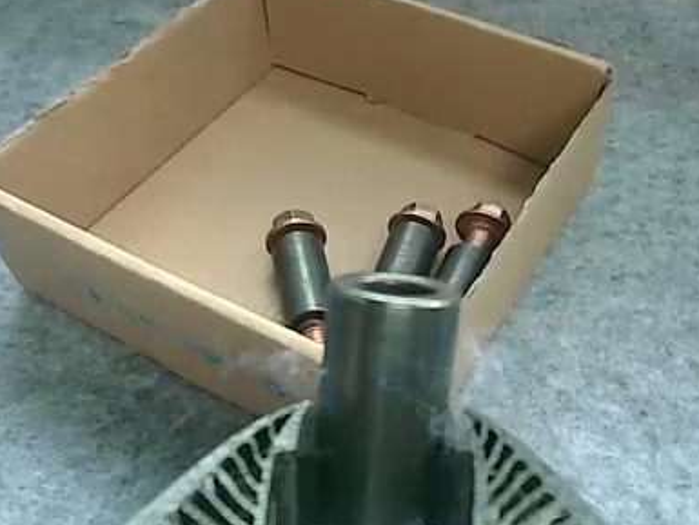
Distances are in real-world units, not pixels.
<question>What's the as-the-crow-flies distance from the point at [369, 487] to the point at [240, 358]?</question>
<answer>Around 12.3 cm.</answer>
<question>I want to know how far the upright sleeve at [385, 351] is from the point at [362, 469].</question>
<answer>Around 1.7 cm.</answer>
<question>Camera-to-point at [618, 240] range?</question>
<answer>Around 29.0 cm.</answer>
